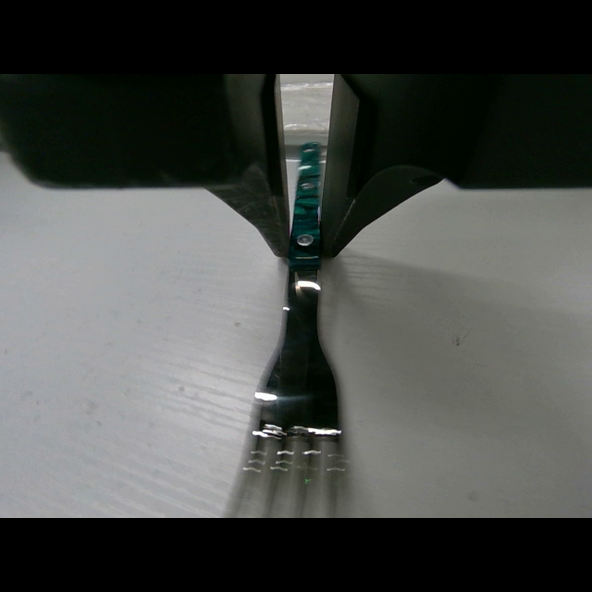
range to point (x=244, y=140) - 0.04m.
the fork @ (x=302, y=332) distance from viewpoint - 0.12m.
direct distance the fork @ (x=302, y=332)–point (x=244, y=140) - 0.08m.
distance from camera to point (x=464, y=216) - 0.15m.
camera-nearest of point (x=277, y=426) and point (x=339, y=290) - Point (x=277, y=426).
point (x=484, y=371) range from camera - 0.10m.
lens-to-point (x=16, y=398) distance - 0.11m.
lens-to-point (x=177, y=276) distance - 0.15m.
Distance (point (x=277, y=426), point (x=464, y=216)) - 0.12m.
